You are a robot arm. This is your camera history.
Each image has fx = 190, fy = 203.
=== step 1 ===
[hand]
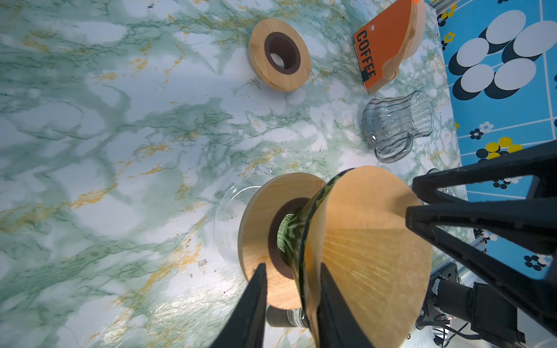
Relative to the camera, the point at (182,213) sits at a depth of 225 mm.
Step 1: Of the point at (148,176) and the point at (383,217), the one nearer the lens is the point at (383,217).
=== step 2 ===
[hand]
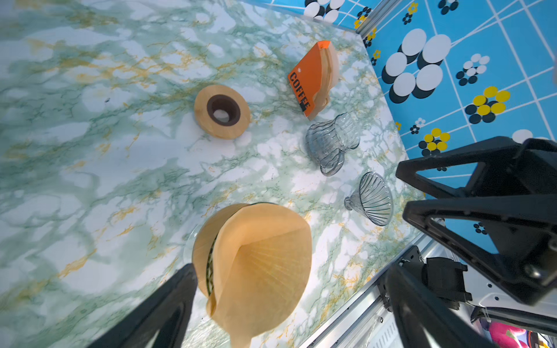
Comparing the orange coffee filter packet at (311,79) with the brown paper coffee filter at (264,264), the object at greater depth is the orange coffee filter packet.
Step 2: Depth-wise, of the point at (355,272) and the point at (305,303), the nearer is the point at (305,303).
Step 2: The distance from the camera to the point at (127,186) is 280 mm.
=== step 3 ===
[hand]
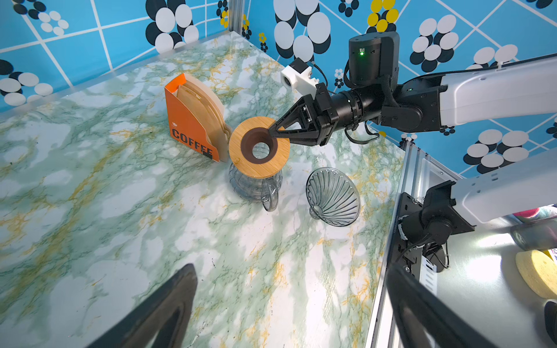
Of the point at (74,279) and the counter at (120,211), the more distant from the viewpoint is the counter at (120,211).
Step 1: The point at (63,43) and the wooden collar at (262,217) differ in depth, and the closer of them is the wooden collar at (262,217).
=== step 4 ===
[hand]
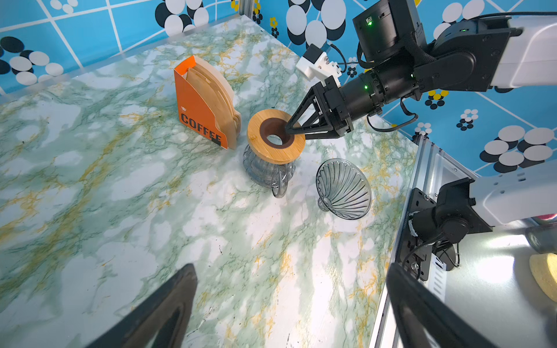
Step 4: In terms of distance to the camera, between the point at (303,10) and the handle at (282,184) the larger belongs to the point at (303,10).
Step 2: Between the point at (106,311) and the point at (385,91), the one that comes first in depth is the point at (106,311).
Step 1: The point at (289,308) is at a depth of 147 mm.
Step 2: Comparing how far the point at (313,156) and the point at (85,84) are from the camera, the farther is the point at (313,156).
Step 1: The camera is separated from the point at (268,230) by 146 mm.
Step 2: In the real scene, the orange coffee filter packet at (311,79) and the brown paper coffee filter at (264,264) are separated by 374 mm, point to point.
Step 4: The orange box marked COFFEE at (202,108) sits 341 mm from the camera.
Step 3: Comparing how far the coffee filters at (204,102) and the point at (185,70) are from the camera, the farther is the point at (185,70).
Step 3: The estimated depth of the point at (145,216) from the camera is 321 mm.
